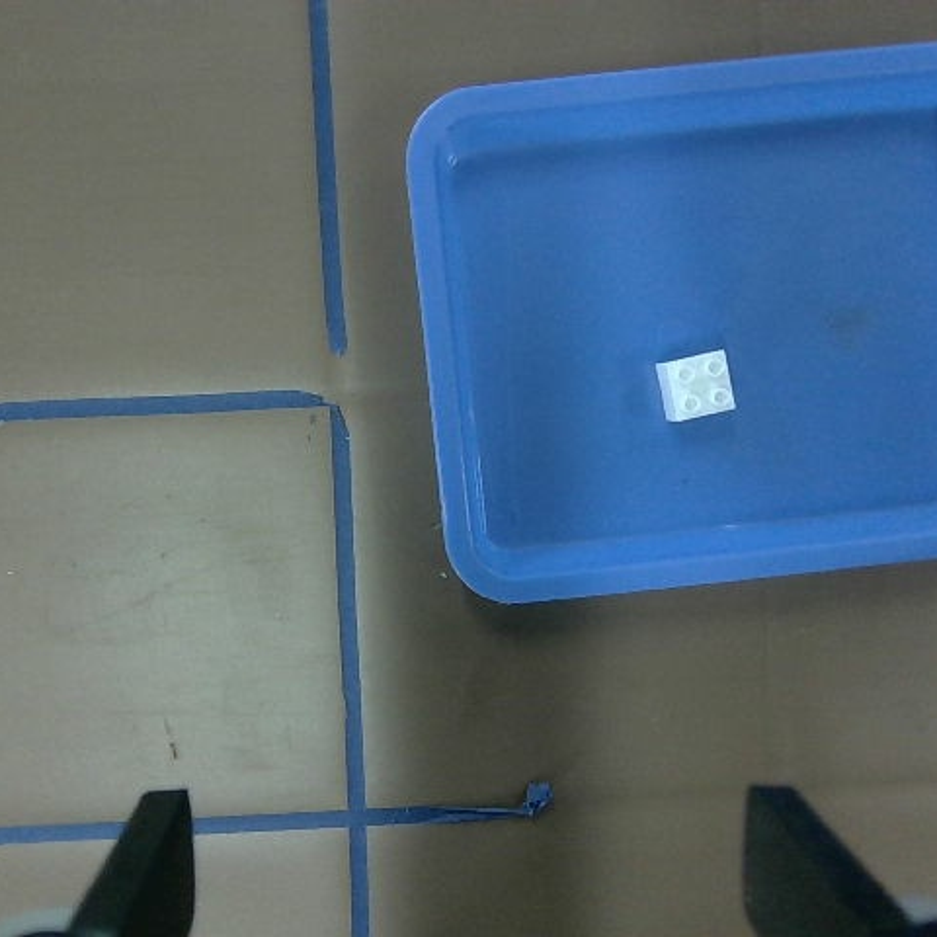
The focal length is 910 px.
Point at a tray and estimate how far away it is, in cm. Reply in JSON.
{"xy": [750, 252], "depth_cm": 49.7}
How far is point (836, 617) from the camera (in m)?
0.515
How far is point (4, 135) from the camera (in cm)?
48.5
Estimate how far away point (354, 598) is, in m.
0.508
